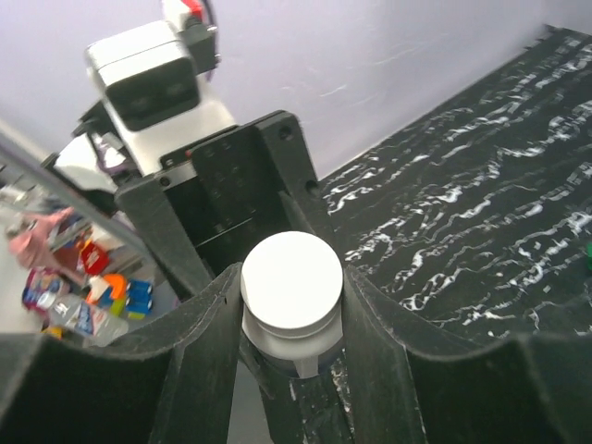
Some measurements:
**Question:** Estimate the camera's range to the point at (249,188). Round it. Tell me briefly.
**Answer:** Measured from the camera, the point at (249,188) is 21 centimetres away.

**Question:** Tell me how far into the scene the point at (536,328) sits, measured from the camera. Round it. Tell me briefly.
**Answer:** From the lens, the point at (536,328) is about 46 centimetres away.

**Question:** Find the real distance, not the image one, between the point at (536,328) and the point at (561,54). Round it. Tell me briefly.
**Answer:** Measured point to point, the point at (536,328) and the point at (561,54) are 58 centimetres apart.

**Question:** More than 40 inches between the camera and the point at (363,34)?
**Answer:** no

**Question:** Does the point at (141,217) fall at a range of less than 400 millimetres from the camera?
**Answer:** yes

